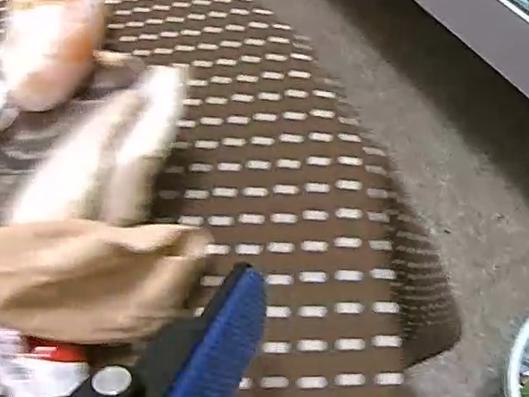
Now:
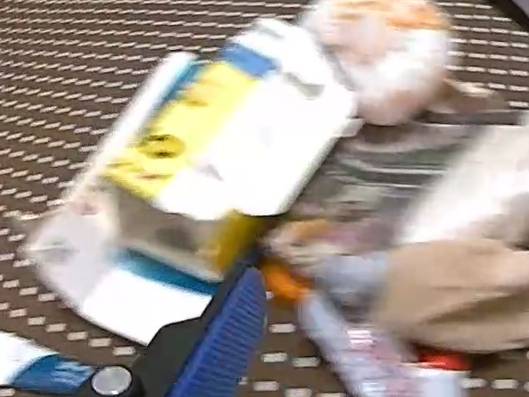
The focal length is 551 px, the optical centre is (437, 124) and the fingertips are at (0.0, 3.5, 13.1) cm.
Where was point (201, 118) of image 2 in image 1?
out of view
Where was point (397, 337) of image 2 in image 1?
[11, 328]
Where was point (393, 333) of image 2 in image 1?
[2, 323]
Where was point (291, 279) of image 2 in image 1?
out of view
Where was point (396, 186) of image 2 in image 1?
[26, 172]
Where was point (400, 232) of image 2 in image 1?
[4, 218]
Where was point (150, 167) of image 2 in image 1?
out of view
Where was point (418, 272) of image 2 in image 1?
out of view
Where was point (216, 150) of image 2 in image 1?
out of view
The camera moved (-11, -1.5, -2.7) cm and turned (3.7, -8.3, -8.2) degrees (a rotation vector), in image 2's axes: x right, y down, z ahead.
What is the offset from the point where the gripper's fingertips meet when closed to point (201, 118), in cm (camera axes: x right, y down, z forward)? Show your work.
In image 1: out of view, so can't triangulate
Depth by eye ≈ 16.9 cm
Right of the camera ≈ -7.8 cm
Down from the camera ≈ -0.2 cm
Offset = (right, down, depth) − fingertips = (-7.8, -0.2, 16.9) − (0.0, 3.5, 13.1) = (-7.8, -3.7, 3.8) cm
Is that point where the fingertips would close? no
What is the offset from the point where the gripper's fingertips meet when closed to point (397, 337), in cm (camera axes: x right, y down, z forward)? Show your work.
In image 1: (11, 328)
Lens distortion: too large to triangulate
Depth by eye ≈ 16.2 cm
Right of the camera ≈ -1.3 cm
Down from the camera ≈ 6.6 cm
Offset = (right, down, depth) − fingertips = (-1.3, 6.6, 16.2) − (0.0, 3.5, 13.1) = (-1.3, 3.1, 3.1) cm
Is that point where the fingertips would close? no
